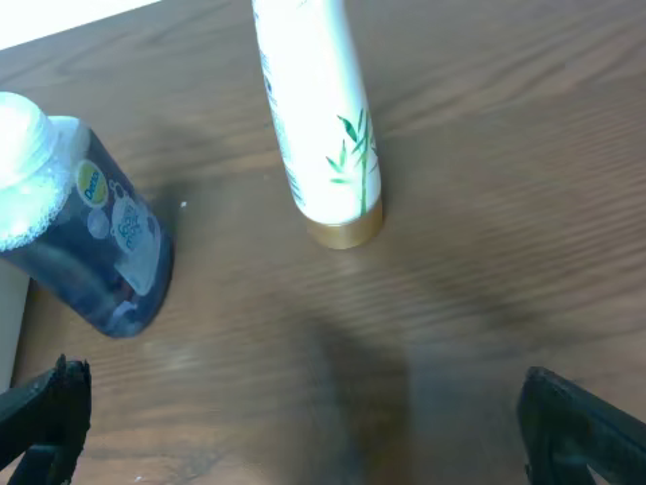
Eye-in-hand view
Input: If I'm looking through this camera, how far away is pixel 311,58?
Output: around 17 centimetres
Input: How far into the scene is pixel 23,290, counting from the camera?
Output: around 27 centimetres
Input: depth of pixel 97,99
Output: around 41 centimetres
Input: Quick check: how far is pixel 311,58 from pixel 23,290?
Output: around 23 centimetres
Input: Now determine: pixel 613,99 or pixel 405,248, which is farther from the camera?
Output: pixel 613,99
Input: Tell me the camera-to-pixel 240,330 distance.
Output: around 24 centimetres
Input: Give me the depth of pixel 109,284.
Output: around 22 centimetres
